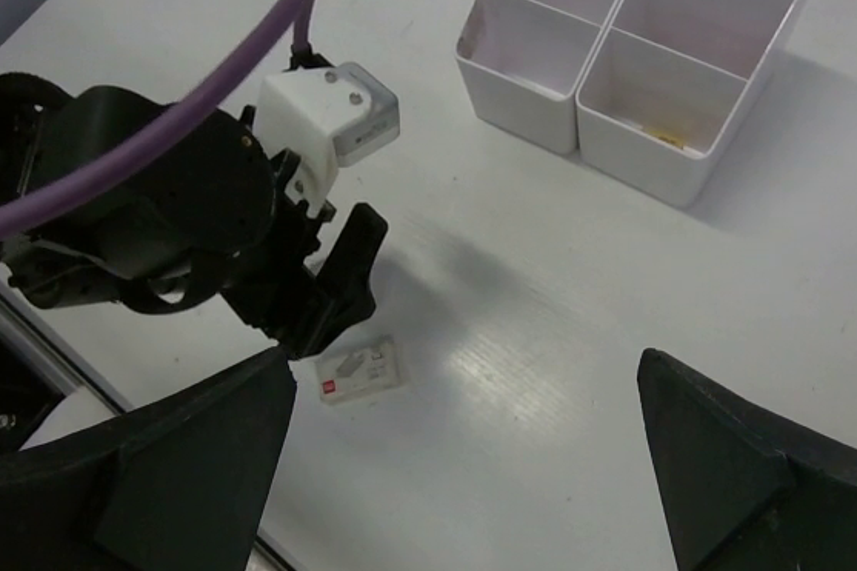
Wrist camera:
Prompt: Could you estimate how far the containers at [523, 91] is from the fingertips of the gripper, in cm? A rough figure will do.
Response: Roughly 30 cm.

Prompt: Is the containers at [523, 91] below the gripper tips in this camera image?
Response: No.

